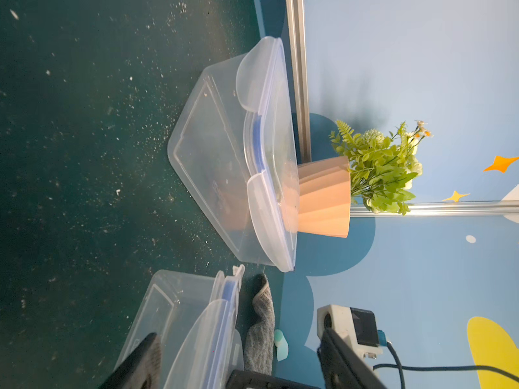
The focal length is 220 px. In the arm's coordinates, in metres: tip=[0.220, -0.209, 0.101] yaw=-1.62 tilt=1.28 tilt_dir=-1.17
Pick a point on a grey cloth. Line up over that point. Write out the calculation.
Grey cloth: at (259, 341)
Where the gripper would land: (91, 305)
Offset right in the picture: about 0.257 m
Offset up in the picture: about -0.162 m
Picture right, in the arm's axes = (cos(yaw), sin(yaw)) = (cos(-1.62), sin(-1.62)) = (-0.049, -0.999)
Picture up, in the arm's axes = (-sin(yaw), cos(yaw)) = (0.999, -0.049)
Move = offset right * picture right + offset up * picture up = 0.257 * (-0.049, -0.999) + (-0.162) * (0.999, -0.049) = (-0.174, -0.249) m
Goal = tip + move = (0.220, -0.209) + (-0.174, -0.249) = (0.046, -0.458) m
Length of the move = sqrt((-0.174)^2 + (-0.249)^2) = 0.304 m
Already lined up (within 0.02 m)? 0.304 >= 0.02, so no
